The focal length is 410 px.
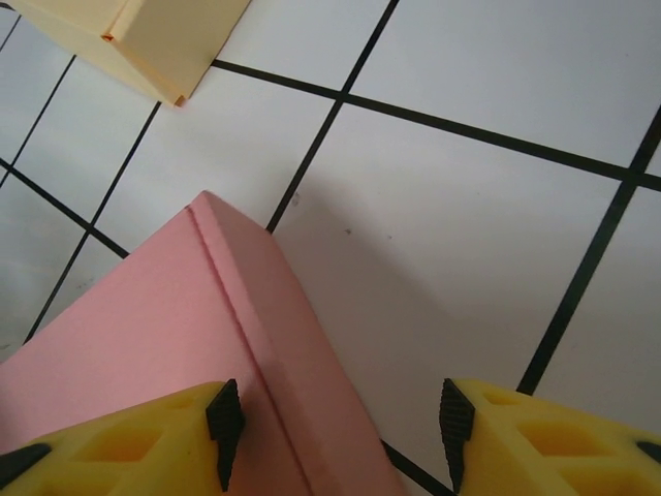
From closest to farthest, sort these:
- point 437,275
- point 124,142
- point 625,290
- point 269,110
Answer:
point 625,290
point 437,275
point 269,110
point 124,142

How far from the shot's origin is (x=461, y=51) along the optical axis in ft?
0.47

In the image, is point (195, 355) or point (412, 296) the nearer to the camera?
point (195, 355)

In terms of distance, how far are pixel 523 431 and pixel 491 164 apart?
84mm

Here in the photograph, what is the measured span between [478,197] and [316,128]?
6.9cm

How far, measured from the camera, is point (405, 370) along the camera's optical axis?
122 mm

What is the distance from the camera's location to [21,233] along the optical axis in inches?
8.94

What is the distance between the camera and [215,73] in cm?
19.3

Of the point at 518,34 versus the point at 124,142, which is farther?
the point at 124,142

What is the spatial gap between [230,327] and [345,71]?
11.1cm

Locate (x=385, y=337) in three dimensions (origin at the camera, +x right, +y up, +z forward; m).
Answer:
(0.017, -0.026, 0.127)

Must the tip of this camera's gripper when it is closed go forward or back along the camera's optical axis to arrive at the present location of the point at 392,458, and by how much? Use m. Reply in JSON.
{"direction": "forward", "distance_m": 0.024}

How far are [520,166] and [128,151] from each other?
18.2 cm

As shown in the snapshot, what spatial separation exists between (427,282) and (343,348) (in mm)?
34

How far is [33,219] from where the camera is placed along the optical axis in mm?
226

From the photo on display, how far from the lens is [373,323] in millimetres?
130

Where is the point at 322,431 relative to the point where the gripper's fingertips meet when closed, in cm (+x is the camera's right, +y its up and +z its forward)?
(-0.4, -0.7, 0.1)

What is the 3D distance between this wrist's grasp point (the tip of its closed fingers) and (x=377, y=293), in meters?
0.05

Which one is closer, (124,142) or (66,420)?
(66,420)

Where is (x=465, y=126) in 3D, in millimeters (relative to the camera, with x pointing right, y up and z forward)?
(45, 41, 134)

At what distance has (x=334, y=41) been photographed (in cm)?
16.7

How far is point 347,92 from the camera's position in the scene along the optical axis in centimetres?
15.8

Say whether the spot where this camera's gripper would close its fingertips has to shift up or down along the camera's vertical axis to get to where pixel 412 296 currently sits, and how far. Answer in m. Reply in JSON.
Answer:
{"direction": "up", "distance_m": 0.021}

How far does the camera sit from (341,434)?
0.10 metres

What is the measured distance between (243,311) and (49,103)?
0.24 metres

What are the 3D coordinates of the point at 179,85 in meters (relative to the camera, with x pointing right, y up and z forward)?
(-0.070, 0.077, 0.188)

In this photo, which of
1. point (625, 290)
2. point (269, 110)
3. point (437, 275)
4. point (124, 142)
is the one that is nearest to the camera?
point (625, 290)
